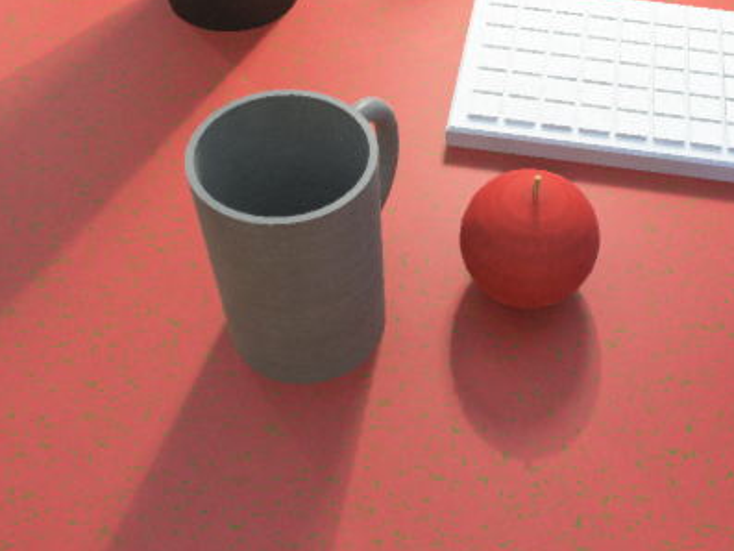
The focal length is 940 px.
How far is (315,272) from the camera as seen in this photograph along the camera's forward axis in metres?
0.345

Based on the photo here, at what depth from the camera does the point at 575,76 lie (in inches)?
19.36

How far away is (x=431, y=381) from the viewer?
40.0cm

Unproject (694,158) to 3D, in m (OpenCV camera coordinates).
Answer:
(0.163, -0.059, 0.456)

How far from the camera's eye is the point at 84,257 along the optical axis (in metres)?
0.450

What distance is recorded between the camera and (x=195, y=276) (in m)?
0.441

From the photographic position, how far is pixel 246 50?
53.9 centimetres

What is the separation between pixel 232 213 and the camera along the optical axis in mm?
326

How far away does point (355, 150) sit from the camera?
36.7 centimetres

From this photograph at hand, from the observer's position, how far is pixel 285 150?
0.385 metres
